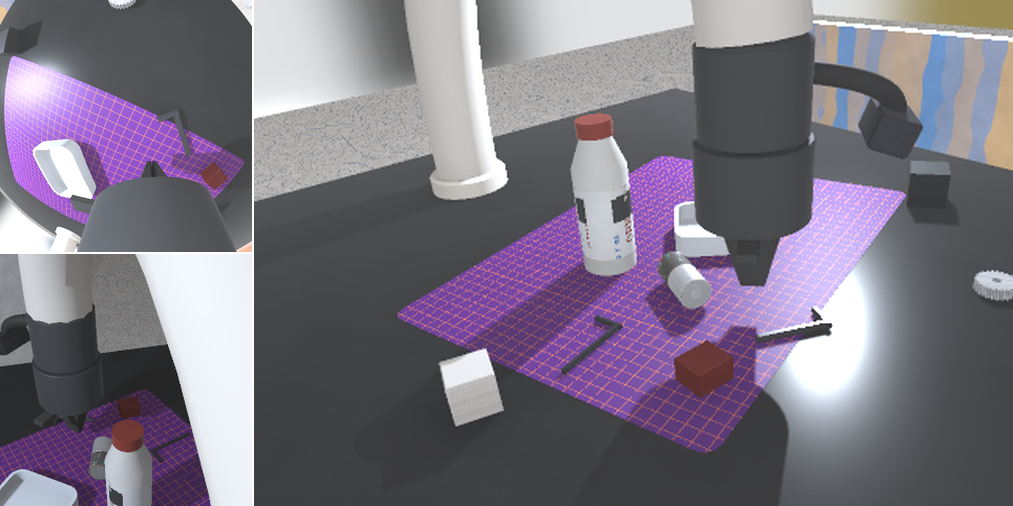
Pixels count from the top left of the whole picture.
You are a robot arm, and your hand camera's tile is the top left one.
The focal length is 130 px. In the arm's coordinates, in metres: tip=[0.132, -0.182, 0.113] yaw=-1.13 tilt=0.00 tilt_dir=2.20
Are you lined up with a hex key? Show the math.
Hex key: pixel (179, 127)
Where the gripper would land: (150, 156)
Error right in the image ≈ 0.026 m
Error up in the image ≈ 0.040 m
Image right, in the arm's axes = (cos(yaw), sin(yaw)) = (cos(-1.13), sin(-1.13)) = (0.427, -0.904)
Image up, in the arm's axes = (-sin(yaw), cos(yaw)) = (0.904, 0.427)
Move = error right × image right + error up × image up = 0.026 × (0.427, -0.904) + 0.040 × (0.904, 0.427) = (0.047, -0.006) m
New position = tip + move = (0.132, -0.182) + (0.047, -0.006) = (0.179, -0.188) m
Distance to move = √(0.047² + (-0.006)²) = 0.047 m
Lined up (within 0.02 m)? 0.047 ≥ 0.02, so no
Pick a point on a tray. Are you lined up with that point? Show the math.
Tray: pixel (64, 168)
Where the gripper would land: (150, 156)
Error right in the image ≈ -0.119 m
Error up in the image ≈ -0.031 m
Image right, in the arm's axes = (cos(yaw), sin(yaw)) = (cos(-1.13), sin(-1.13)) = (0.427, -0.904)
Image up, in the arm's axes = (-sin(yaw), cos(yaw)) = (0.904, 0.427)
Move = error right × image right + error up × image up = -0.119 × (0.427, -0.904) + (-0.031) × (0.904, 0.427) = (-0.079, 0.094) m
New position = tip + move = (0.132, -0.182) + (-0.079, 0.094) = (0.053, -0.088) m
Distance to move = √((-0.079)² + 0.094²) = 0.123 m
Lined up (within 0.02 m)? 0.123 ≥ 0.02, so no
